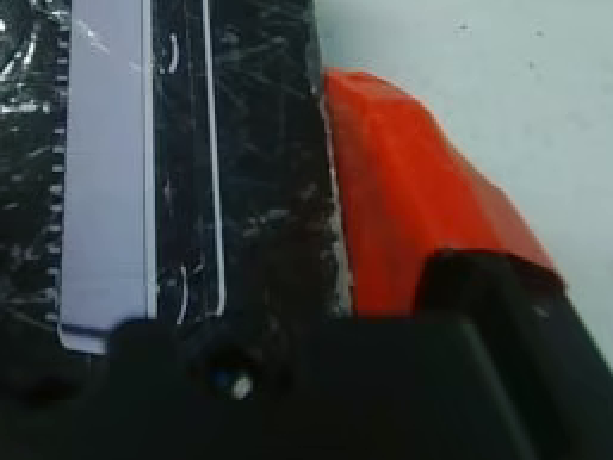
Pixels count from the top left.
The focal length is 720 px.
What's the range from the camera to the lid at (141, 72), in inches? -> Approximately 4.4 in.
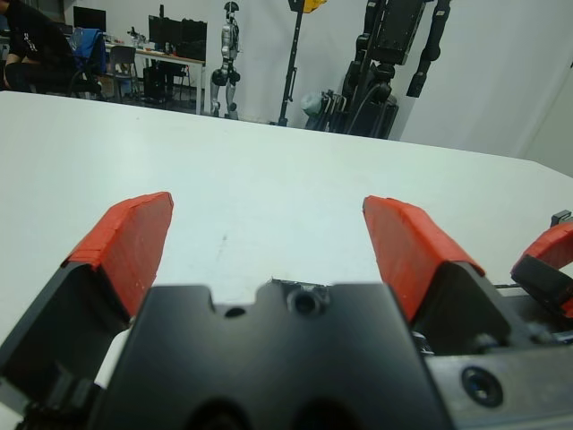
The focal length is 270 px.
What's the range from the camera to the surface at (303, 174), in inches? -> Approximately 15.3 in.
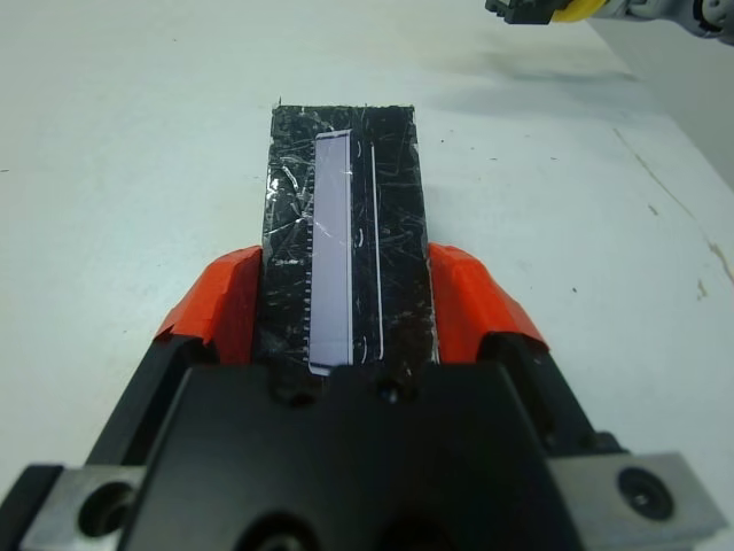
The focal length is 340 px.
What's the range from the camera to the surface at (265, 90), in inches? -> Approximately 9.2 in.
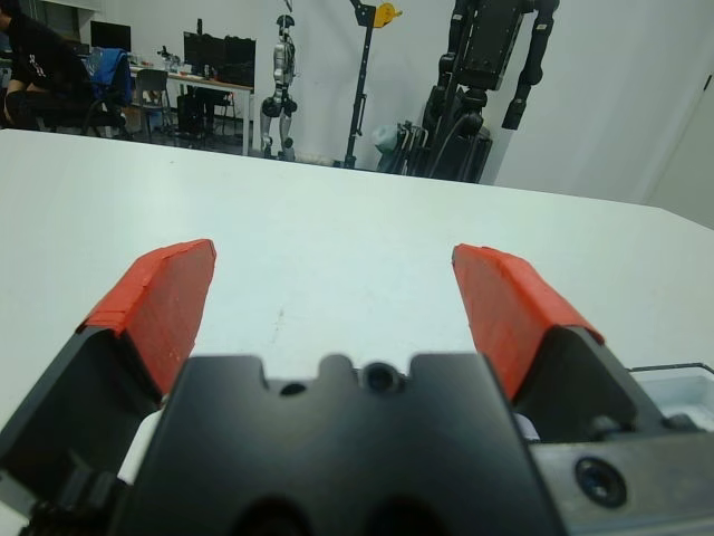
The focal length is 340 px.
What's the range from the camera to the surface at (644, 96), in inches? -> Approximately 73.5 in.
